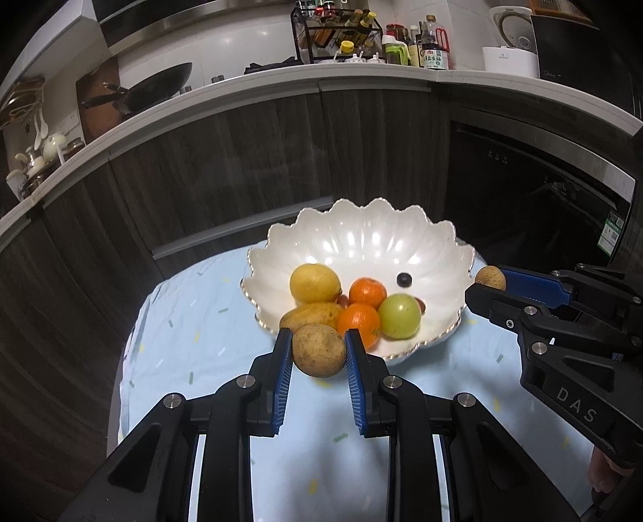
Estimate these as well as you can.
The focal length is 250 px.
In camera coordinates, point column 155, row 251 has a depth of 0.63 metres.
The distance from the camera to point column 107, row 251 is 0.57 metres.
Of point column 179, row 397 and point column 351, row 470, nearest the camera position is point column 179, row 397.
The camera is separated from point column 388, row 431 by 0.06 metres.
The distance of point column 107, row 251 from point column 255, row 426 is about 0.83 metres.
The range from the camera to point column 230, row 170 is 0.57 metres.
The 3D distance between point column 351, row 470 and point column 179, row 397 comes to 0.18 metres.
